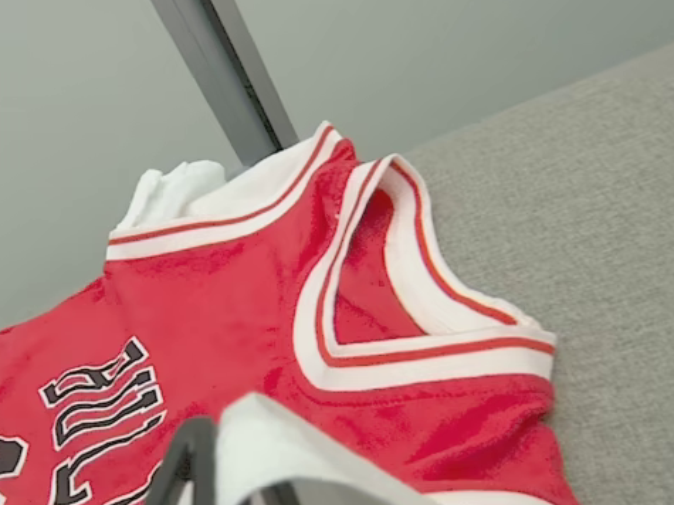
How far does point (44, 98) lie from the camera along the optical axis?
646 mm

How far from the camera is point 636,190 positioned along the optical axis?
0.930 feet

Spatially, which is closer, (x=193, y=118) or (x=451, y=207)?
(x=451, y=207)

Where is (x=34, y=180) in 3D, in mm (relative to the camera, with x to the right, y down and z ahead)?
(-314, -77, 699)

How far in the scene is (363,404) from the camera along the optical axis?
0.23 m

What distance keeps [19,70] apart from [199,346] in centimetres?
45.6

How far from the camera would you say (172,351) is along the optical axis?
0.31 metres

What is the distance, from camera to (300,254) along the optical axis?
12.74 inches

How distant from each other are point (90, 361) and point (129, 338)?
2.3cm

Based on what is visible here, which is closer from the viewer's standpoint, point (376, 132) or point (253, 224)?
point (253, 224)

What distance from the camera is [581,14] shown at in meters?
0.64

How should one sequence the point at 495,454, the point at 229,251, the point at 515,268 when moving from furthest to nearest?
the point at 229,251, the point at 515,268, the point at 495,454

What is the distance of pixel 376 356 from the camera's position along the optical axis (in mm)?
245

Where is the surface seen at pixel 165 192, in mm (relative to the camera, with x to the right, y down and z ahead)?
(-99, -35, 400)

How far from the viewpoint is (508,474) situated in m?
0.20

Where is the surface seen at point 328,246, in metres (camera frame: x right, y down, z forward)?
(-0.005, -0.003, 0.319)

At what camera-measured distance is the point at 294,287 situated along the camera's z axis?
1.000 feet

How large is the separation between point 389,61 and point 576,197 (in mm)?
390

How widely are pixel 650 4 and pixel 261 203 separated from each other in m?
0.43

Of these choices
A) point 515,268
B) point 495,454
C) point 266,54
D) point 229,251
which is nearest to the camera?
point 495,454

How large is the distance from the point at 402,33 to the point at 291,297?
0.40 m

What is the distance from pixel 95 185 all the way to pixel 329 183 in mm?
436
